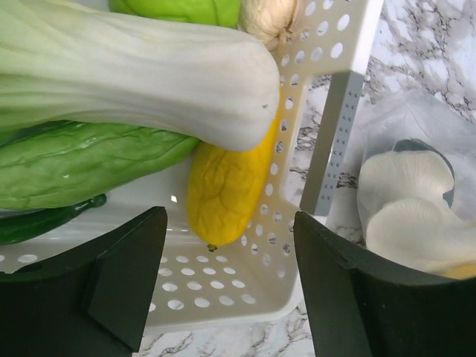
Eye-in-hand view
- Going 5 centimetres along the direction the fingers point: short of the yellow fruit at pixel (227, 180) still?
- No.
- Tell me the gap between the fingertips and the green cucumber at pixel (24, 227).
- 11.6 centimetres.
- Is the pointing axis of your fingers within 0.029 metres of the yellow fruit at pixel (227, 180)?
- Yes.
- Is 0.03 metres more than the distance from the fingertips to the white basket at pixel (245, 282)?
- No.
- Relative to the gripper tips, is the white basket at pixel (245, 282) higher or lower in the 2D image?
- Lower.
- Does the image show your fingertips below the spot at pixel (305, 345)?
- No.
